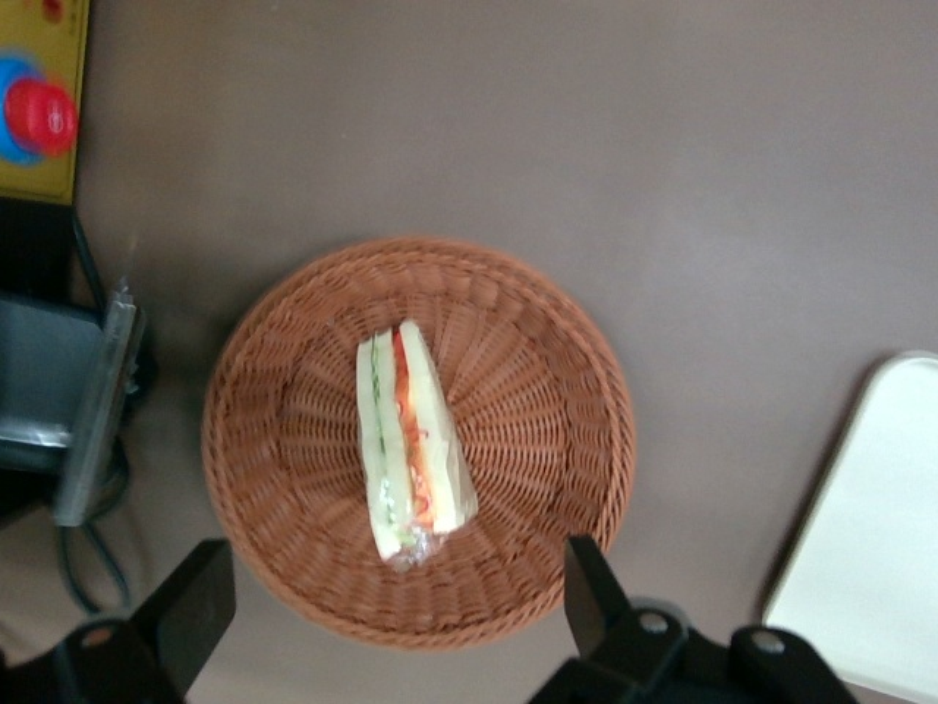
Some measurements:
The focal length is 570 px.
Find the true width of the basket. Reply in plain English.
It measures about 29.2 cm.
Camera-wise, the sandwich or the basket, which is closer? Reply in plain English.
That would be the sandwich.
Distance from the basket located at x=543, y=368 to the sandwich located at x=411, y=448? Reply in plain English.
About 12.6 cm apart.
